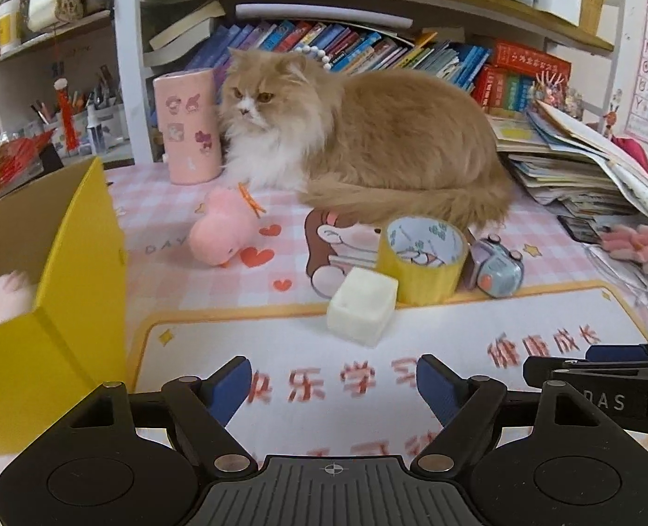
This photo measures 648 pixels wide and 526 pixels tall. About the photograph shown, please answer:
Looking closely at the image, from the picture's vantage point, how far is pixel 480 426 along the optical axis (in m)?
0.069

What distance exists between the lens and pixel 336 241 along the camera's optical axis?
36.6 cm

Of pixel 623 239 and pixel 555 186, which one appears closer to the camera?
pixel 623 239

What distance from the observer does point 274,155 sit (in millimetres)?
424

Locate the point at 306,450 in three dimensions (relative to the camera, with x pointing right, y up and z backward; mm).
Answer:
(-12, -114, -190)

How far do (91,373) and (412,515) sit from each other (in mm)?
184

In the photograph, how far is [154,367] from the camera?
0.232m

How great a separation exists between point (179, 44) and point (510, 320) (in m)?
0.621

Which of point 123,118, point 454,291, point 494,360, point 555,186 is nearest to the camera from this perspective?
point 494,360

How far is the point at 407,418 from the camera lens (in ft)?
0.684

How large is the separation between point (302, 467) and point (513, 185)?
590 mm

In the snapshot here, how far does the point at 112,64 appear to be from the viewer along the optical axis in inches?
24.47

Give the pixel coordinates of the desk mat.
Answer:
(444, 335)

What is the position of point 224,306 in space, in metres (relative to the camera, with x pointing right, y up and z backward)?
(-0.085, -0.037, -0.286)

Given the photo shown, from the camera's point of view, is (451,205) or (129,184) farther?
(129,184)

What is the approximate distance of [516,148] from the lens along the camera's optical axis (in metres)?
0.443

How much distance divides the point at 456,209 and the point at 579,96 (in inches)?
21.47

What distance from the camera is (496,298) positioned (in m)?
0.301
